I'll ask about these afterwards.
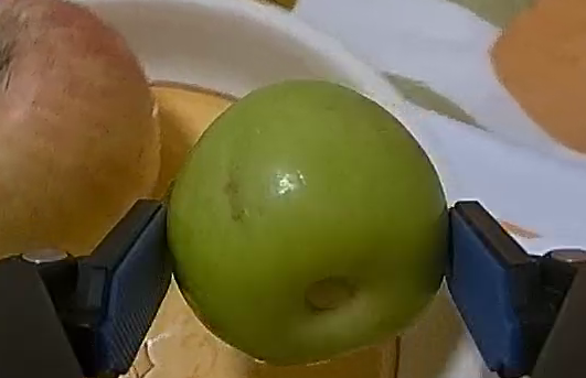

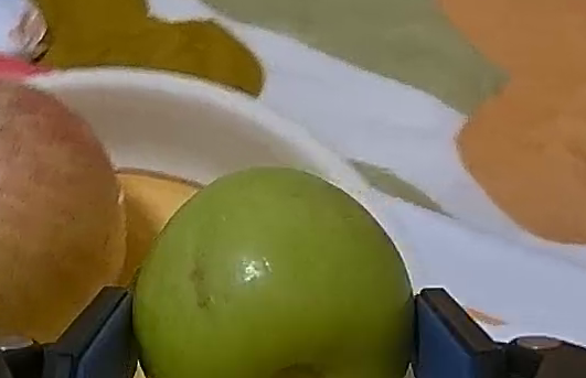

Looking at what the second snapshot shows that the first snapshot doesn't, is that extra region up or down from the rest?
Up.
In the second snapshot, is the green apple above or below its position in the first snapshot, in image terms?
Below.
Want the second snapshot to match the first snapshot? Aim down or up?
Down.
